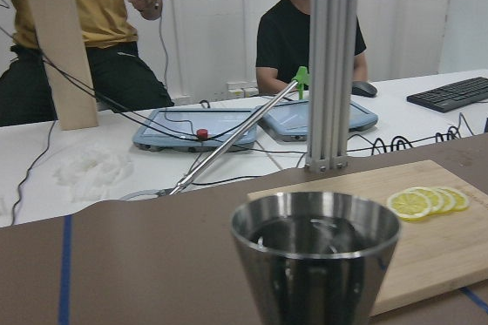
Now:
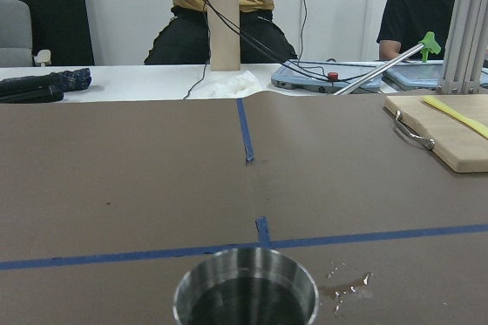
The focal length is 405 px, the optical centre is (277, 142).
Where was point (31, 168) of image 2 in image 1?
out of view
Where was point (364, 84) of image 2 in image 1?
[237, 141]
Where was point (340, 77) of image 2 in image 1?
[210, 133]
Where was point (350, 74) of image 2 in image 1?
[223, 126]
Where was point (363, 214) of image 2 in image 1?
out of view
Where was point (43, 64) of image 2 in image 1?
out of view
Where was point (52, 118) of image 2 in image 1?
out of view
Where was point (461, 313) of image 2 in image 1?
out of view
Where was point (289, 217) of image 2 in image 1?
out of view
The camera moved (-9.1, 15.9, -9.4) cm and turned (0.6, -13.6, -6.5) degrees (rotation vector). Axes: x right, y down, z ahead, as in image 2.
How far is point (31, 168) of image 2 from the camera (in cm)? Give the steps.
Same point in image 1: out of view, so can't triangulate
Depth by eye ≈ 45.4 cm
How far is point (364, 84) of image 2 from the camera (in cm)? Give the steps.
Same point in image 1: (237, 141)
Lens distortion: small
Corrected for the turn = (237, 141) rotated by (-0.6, 13.6, 6.5) degrees = (334, 146)
Disparity in y = 146 - 84 = 62 px
Pixels from centre = 146 - 142 = 4 px
Depth = (focal length · move down - pixels from centre · move ahead) / disparity = (405 · 15.9 - 4 · (-9.4)) / 62 = (6439.5 - (-37.6)) / 62 = 6477.1 / 62 = 104.5 cm
